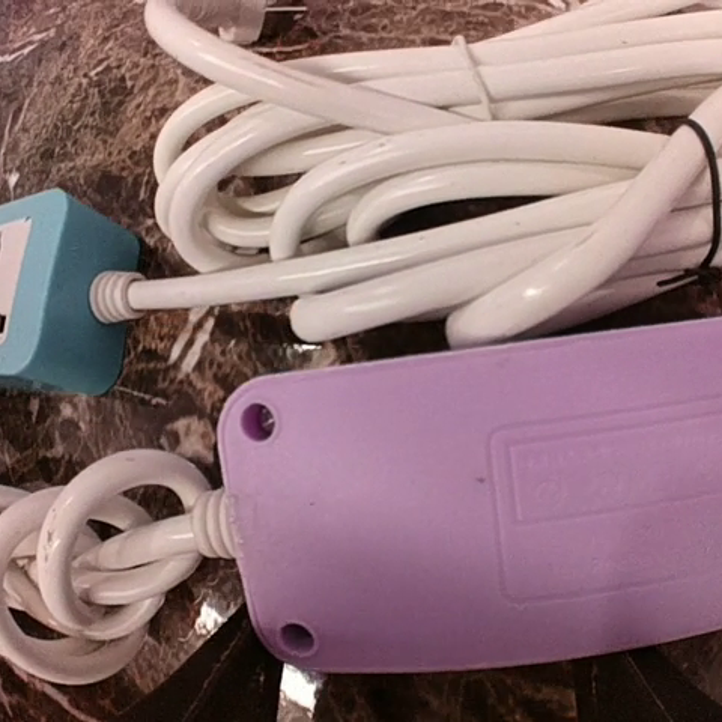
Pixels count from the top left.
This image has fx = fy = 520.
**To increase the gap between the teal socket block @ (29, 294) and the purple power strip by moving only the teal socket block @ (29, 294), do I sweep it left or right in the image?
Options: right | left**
left

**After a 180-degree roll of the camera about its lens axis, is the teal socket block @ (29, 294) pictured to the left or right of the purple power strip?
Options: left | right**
right

